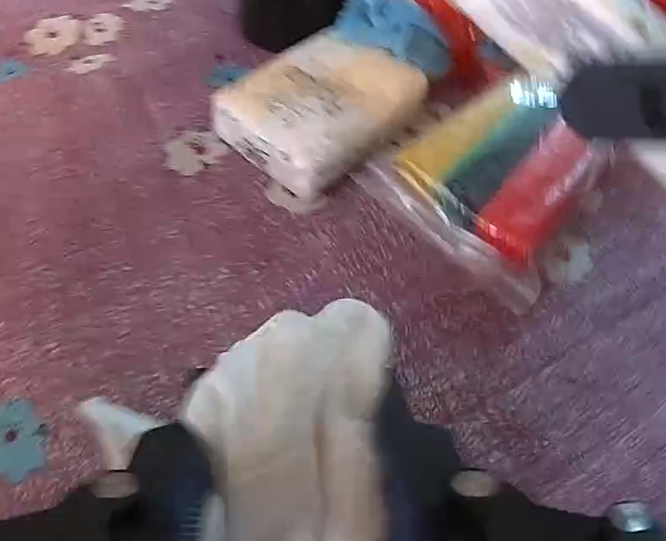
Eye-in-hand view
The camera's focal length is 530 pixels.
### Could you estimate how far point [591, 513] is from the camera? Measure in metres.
0.117 metres

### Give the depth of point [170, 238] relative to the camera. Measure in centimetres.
15.6 centimetres

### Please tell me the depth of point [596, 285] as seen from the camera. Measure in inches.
6.2 inches

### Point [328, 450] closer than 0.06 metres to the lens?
No

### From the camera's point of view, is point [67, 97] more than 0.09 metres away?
Yes

